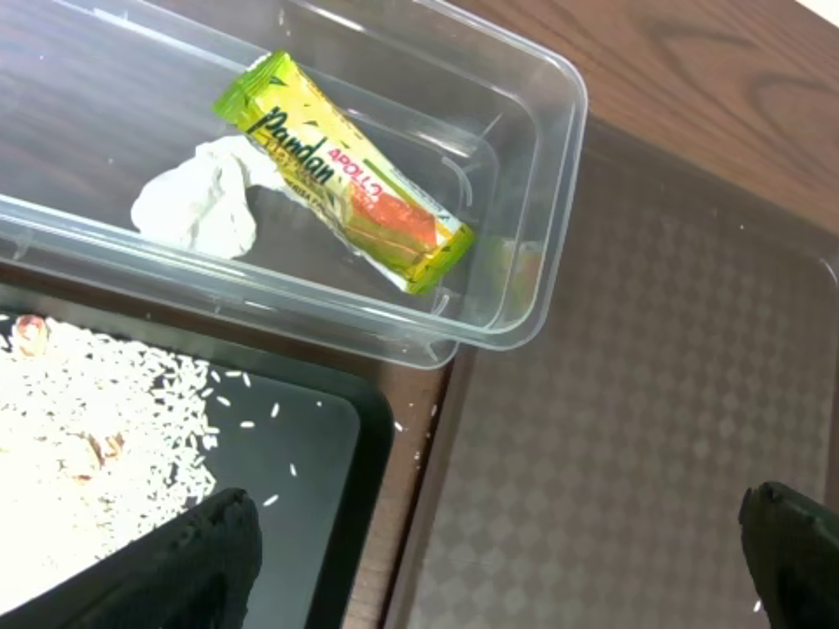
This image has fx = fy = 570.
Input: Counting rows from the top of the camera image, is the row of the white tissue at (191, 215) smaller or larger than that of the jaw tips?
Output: smaller
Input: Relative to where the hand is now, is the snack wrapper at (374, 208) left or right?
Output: left
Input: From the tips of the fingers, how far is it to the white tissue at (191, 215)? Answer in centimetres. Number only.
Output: 21.6
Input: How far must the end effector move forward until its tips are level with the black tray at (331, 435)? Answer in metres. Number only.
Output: 0.160
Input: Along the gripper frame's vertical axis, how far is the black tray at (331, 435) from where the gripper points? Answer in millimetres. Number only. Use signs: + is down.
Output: 109
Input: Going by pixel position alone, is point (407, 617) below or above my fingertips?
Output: below
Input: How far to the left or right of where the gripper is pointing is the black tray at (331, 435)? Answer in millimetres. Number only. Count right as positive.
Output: -84
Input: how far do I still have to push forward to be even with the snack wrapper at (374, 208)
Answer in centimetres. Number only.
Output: 21.9
